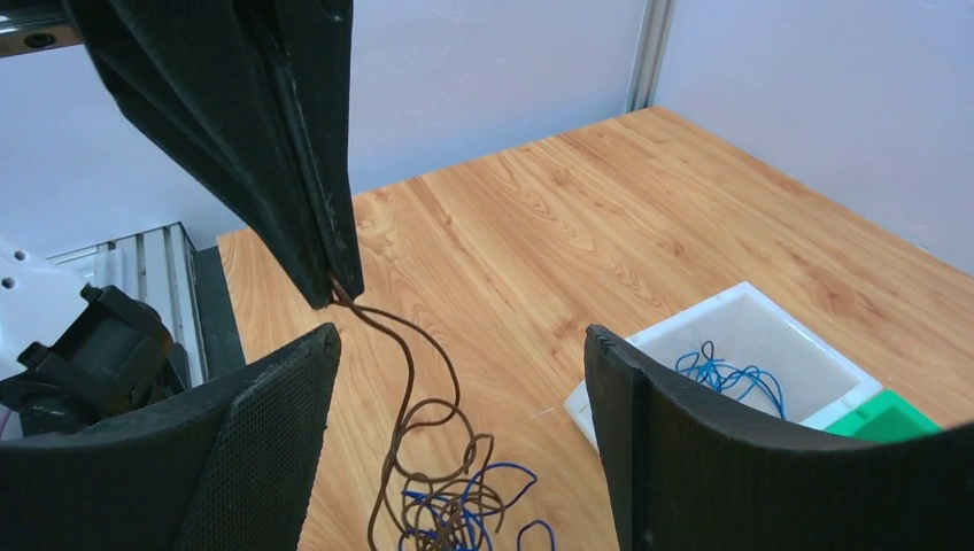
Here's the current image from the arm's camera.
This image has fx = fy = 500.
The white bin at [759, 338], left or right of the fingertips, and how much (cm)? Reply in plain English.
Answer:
About 23.4 centimeters right, I think.
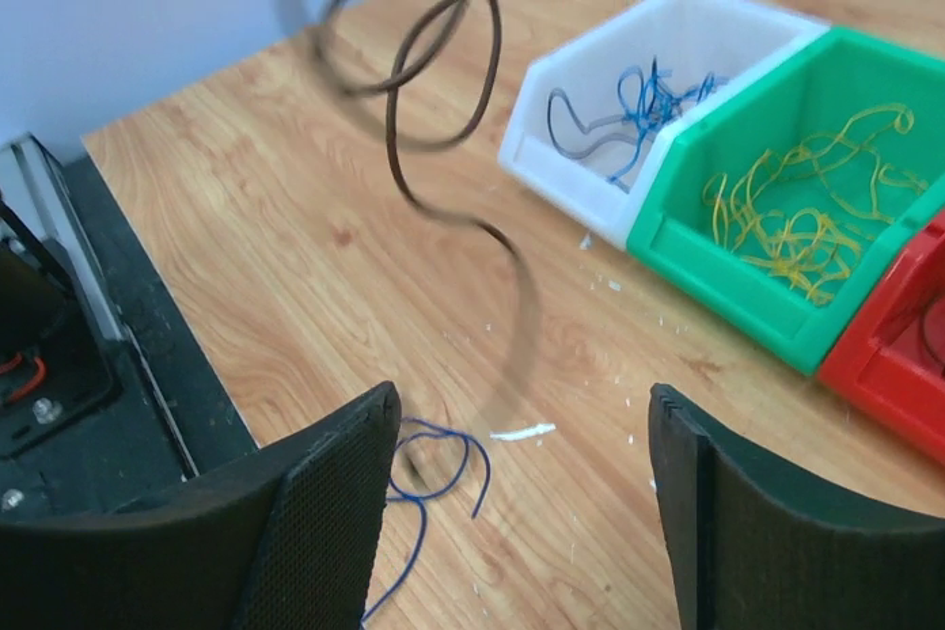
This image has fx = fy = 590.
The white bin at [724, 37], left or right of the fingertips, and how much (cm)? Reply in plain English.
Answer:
About 12.5 centimeters right, I think.
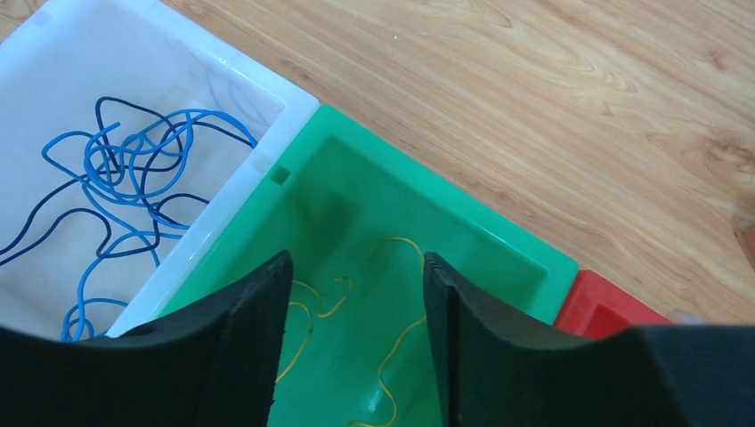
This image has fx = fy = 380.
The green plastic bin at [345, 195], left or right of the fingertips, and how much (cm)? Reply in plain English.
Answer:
About 1.0 centimeters left, I think.
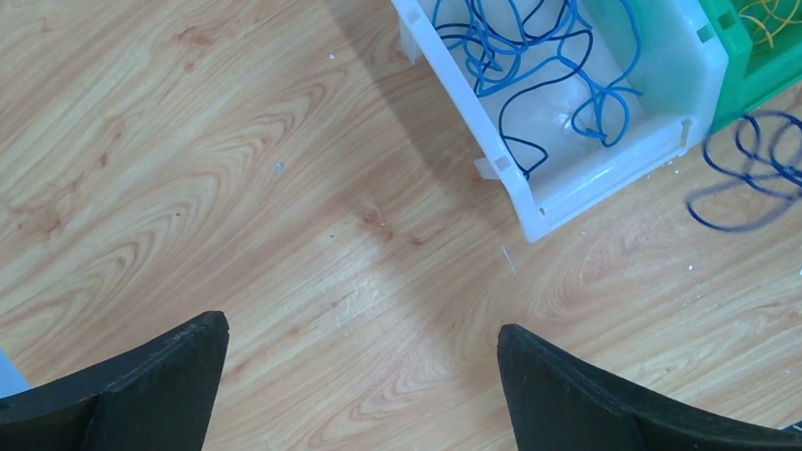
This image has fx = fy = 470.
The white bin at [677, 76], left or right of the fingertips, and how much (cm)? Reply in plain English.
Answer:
About 16.8 centimeters right, I think.
